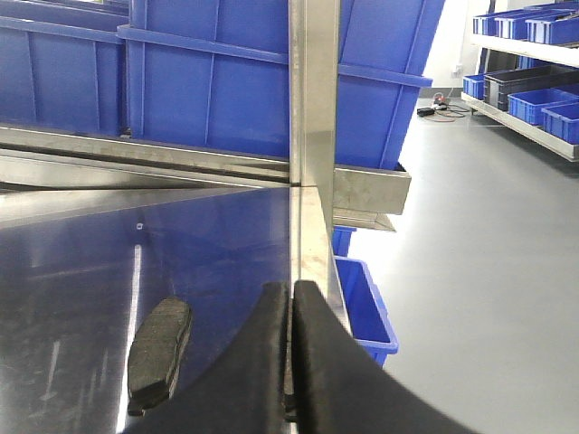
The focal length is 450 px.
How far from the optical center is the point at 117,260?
18.09 inches

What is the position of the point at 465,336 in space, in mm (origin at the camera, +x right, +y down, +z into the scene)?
(593, 457, 1522)

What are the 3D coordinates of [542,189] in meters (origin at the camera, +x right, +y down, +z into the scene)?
(1.480, -0.073, 2.644)

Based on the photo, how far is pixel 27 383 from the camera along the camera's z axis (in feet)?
1.012

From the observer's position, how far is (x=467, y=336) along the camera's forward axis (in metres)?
1.522

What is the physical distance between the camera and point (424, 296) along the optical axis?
1.732 metres

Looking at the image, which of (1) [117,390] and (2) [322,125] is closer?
(1) [117,390]

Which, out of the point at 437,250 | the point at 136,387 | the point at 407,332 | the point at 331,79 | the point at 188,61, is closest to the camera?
the point at 136,387

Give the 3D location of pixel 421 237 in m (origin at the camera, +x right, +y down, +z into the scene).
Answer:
(0.629, 0.170, 2.147)

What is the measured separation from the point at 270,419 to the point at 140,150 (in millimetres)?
653

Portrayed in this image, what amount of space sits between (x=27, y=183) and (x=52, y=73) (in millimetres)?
184

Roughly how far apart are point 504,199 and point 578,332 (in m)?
1.112

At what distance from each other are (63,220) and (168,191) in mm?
139

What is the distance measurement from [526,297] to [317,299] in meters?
1.861

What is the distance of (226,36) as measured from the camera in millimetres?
652

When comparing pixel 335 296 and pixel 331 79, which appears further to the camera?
pixel 331 79

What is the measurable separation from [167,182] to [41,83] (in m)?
0.274

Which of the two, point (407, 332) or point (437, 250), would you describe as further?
point (437, 250)

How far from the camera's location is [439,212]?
238.4cm

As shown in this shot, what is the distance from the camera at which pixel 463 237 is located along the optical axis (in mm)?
2141

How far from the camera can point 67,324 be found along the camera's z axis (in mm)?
368

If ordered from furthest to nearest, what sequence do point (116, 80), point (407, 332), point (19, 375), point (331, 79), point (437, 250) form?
point (437, 250) > point (407, 332) > point (116, 80) > point (331, 79) > point (19, 375)

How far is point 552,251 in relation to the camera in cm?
201.0
